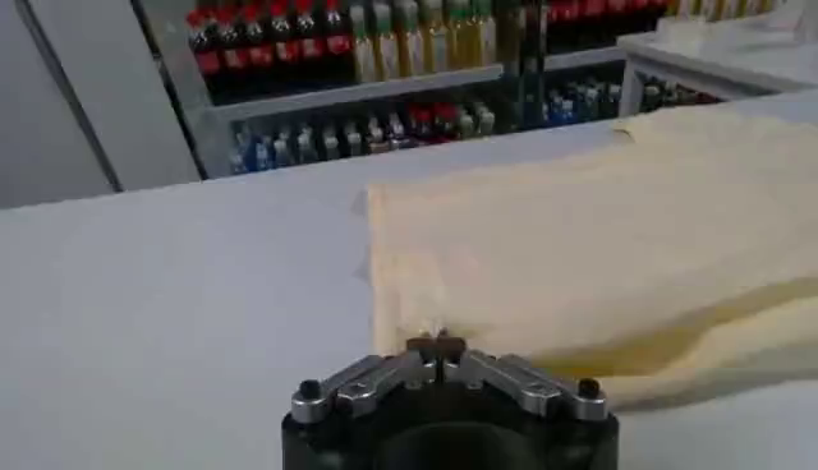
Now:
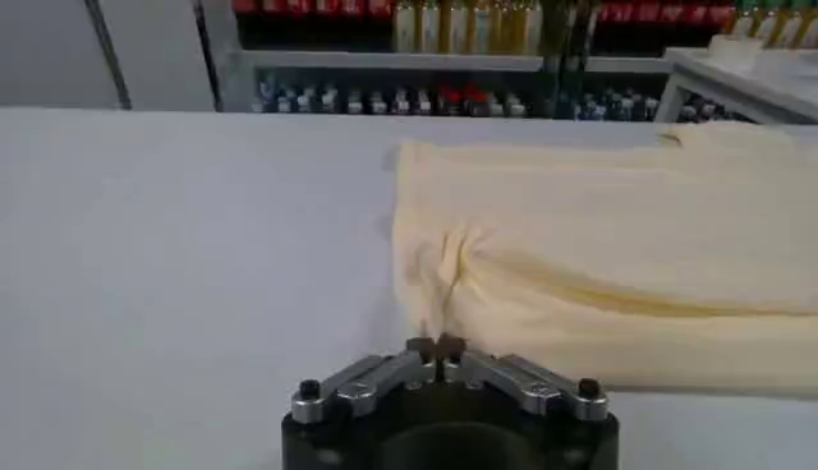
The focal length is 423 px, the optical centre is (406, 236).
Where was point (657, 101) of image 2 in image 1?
[619, 87]
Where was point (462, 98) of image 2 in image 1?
[432, 116]
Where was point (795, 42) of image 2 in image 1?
[740, 11]
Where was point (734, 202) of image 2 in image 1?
[688, 189]
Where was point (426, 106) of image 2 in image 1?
[399, 129]
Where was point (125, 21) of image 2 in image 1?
[98, 95]
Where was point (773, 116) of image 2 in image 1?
[732, 90]
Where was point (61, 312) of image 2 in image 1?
[76, 409]
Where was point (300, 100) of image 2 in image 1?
[277, 144]
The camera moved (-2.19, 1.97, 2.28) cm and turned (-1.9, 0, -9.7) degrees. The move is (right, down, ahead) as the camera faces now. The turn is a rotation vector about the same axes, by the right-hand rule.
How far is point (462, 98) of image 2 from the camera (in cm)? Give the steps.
In image 1: (432, 116)
Lens distortion: small
With the camera's turn undone = (432, 116) rotated by (1.9, 0, 9.7) degrees = (453, 107)
Shift in x = 453 - 462 = -9 px, too small to triangulate
Depth by eye: about 127.7 cm
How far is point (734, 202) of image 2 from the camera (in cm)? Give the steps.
In image 1: (688, 189)
Lens distortion: small
With the camera's turn undone = (688, 189) rotated by (1.9, 0, 9.7) degrees = (694, 223)
Shift in x = 694 - 734 = -40 px
Pixels from centre = 694 - 406 = 288 px
Depth = (focal length * move right - pixels from centre * move ahead) / shift = (423 * (-2.19) - 288 * 2.28) / (-40) = (-926.37 - 656.64) / (-40) = -1583.01 / (-40) = 39.6 cm
